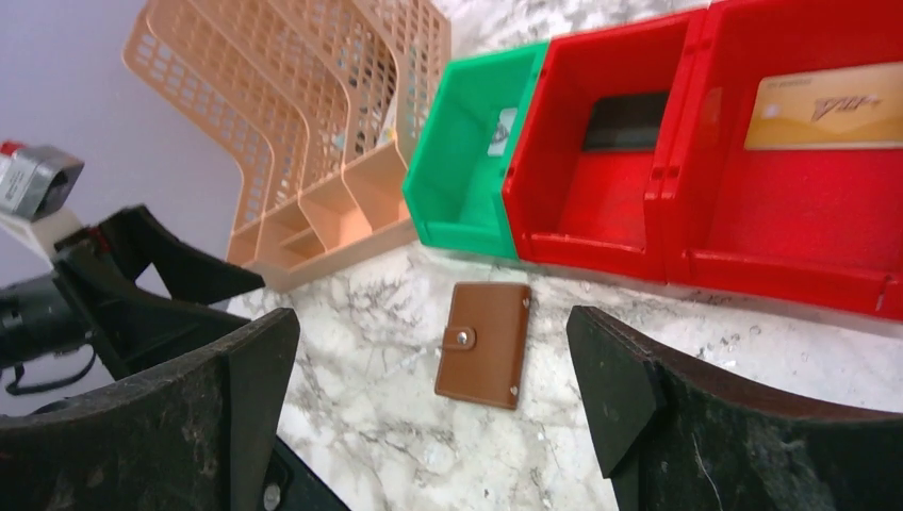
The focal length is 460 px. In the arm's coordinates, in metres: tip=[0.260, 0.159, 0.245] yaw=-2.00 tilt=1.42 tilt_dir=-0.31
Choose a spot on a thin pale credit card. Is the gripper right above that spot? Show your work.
Thin pale credit card: pixel (832, 109)
Going straight down, the gripper lands at: (658, 411)
Gap right in the picture ≈ 0.153 m
Gap up in the picture ≈ 0.169 m
Picture right, in the arm's axes = (cos(yaw), sin(yaw)) = (cos(-2.00), sin(-2.00)) = (-0.416, -0.909)
Picture up, in the arm's axes = (-sin(yaw), cos(yaw)) = (0.909, -0.416)
Move = gap right · picture right + gap up · picture up = 0.153 · (-0.416, -0.909) + 0.169 · (0.909, -0.416) = (0.090, -0.209) m
Target = tip + move = (0.260, 0.159) + (0.090, -0.209) = (0.350, -0.050) m
Length of the move = √(0.090² + (-0.209)²) = 0.228 m
Lined up (within 0.02 m)? 0.228 ≥ 0.02, so no
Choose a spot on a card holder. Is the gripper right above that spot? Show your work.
Card holder: pixel (483, 338)
Going straight down, the gripper lands at: (658, 411)
Gap right in the picture ≈ -0.125 m
Gap up in the picture ≈ 0.075 m
Picture right, in the arm's axes = (cos(yaw), sin(yaw)) = (cos(-2.00), sin(-2.00)) = (-0.416, -0.909)
Picture up, in the arm's axes = (-sin(yaw), cos(yaw)) = (0.909, -0.416)
Move = gap right · picture right + gap up · picture up = -0.125 · (-0.416, -0.909) + 0.075 · (0.909, -0.416) = (0.120, 0.082) m
Target = tip + move = (0.260, 0.159) + (0.120, 0.082) = (0.380, 0.241) m
Length of the move = √(0.120² + 0.082²) = 0.145 m
Lined up (within 0.02 m)? 0.145 ≥ 0.02, so no
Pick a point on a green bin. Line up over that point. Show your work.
Green bin: pixel (475, 122)
Going straight down, the gripper lands at: (658, 411)
Gap right in the picture ≈ -0.107 m
Gap up in the picture ≈ 0.296 m
Picture right, in the arm's axes = (cos(yaw), sin(yaw)) = (cos(-2.00), sin(-2.00)) = (-0.416, -0.909)
Picture up, in the arm's axes = (-sin(yaw), cos(yaw)) = (0.909, -0.416)
Move = gap right · picture right + gap up · picture up = -0.107 · (-0.416, -0.909) + 0.296 · (0.909, -0.416) = (0.314, -0.026) m
Target = tip + move = (0.260, 0.159) + (0.314, -0.026) = (0.574, 0.133) m
Length of the move = √(0.314² + (-0.026)²) = 0.315 m
Lined up before moving (within 0.02 m)? 0.315 ≥ 0.02, so no
